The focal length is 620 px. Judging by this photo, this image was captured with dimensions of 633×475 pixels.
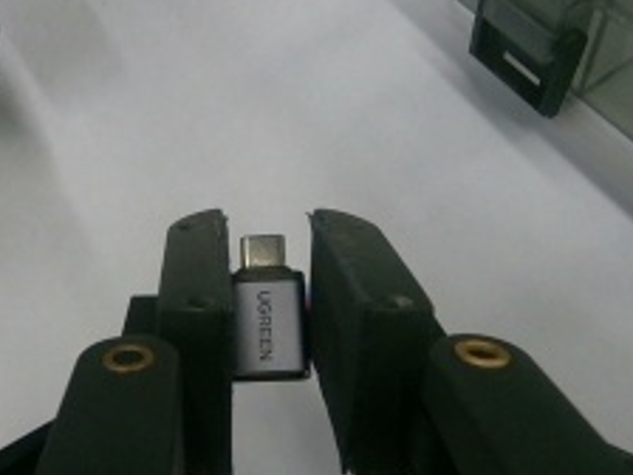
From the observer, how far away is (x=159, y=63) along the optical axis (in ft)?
0.629

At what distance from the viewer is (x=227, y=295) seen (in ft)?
0.254

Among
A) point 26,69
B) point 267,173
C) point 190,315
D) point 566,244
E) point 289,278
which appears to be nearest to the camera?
point 190,315

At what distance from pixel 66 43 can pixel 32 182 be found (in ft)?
0.179

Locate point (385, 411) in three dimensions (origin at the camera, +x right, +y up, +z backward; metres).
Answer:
(0.009, -0.022, -0.079)

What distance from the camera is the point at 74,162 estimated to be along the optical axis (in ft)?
0.593

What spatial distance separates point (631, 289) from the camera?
13.9cm

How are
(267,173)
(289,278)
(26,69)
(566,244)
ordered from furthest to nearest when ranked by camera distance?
(26,69), (267,173), (566,244), (289,278)

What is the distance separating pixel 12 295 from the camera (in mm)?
164

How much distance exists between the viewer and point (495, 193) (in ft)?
0.504

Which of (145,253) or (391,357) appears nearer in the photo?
(391,357)

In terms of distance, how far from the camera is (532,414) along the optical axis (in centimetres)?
6.3

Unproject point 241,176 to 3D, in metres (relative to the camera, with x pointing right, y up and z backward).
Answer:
(-0.021, 0.016, -0.168)

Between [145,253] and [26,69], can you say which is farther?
[26,69]

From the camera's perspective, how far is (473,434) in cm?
6.2

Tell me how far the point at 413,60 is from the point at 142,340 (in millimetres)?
127

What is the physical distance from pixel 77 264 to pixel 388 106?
9.5cm

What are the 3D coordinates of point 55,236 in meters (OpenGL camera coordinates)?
(-0.076, 0.001, -0.171)

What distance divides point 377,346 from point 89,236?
11.7 cm

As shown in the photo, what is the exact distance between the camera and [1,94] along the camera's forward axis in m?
0.199

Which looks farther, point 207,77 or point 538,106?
point 207,77

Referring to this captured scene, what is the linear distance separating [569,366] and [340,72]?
96 millimetres

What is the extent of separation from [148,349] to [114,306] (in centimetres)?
9.3
